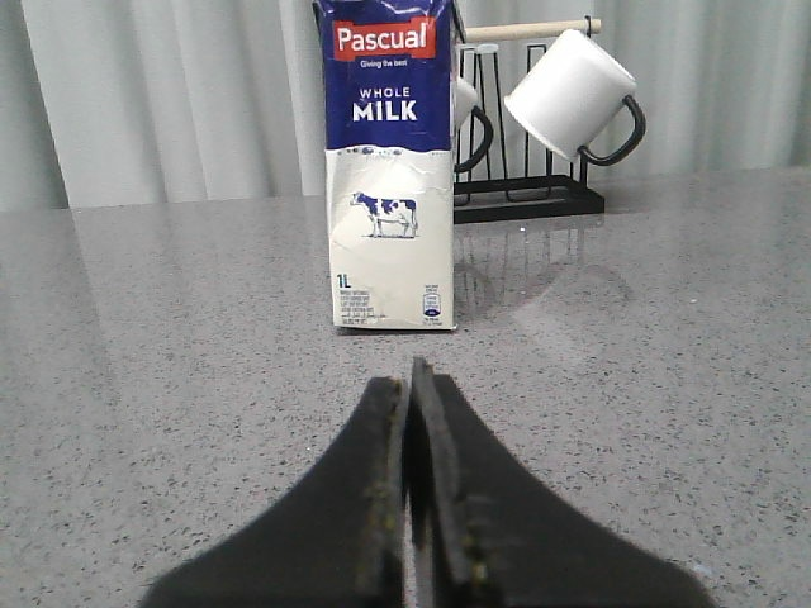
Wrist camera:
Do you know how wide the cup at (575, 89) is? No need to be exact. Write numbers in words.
twelve centimetres
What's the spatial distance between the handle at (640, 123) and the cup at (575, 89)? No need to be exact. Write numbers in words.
seven centimetres
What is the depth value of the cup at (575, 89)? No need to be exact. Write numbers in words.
fifty-five centimetres
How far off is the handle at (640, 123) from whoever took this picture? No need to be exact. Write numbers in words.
fifty-six centimetres
